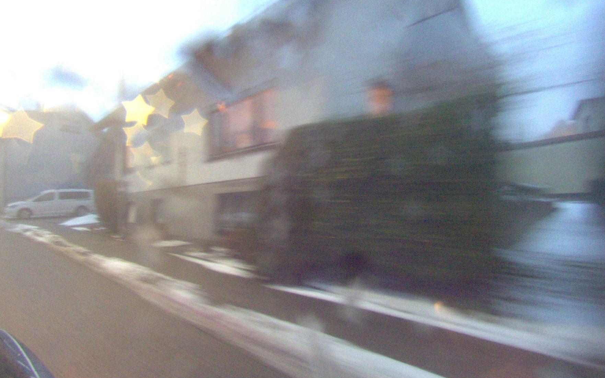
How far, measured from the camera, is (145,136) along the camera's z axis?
12.7m

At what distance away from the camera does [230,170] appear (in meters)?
8.74

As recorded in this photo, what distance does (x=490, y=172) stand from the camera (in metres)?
3.42

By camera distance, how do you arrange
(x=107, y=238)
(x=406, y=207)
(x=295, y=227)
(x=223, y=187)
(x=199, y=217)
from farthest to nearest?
(x=107, y=238) → (x=199, y=217) → (x=223, y=187) → (x=295, y=227) → (x=406, y=207)

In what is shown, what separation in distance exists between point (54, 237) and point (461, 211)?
12.3 m

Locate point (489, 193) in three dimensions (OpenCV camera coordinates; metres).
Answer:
(1.83, 0.05, 3.39)

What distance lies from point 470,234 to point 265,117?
5852mm

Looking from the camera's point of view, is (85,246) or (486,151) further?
(85,246)

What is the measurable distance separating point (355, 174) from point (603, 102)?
8.32 ft

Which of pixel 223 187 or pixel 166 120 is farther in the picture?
pixel 166 120

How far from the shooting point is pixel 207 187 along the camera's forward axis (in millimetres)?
9558

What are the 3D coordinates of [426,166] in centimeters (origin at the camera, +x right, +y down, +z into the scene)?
(136, -25, 377)

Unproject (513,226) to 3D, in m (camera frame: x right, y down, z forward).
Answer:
(2.01, 0.35, 3.30)

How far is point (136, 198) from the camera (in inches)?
523

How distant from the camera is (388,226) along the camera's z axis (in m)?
4.08

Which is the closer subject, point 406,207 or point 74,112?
point 406,207

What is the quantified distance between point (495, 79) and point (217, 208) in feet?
24.0

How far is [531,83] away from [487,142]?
0.66m

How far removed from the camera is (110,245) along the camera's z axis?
368 inches

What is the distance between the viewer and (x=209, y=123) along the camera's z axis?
9.70 m

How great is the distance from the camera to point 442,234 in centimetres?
364

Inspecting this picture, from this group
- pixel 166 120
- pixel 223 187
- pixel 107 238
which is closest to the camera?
pixel 223 187

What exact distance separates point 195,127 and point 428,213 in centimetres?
800
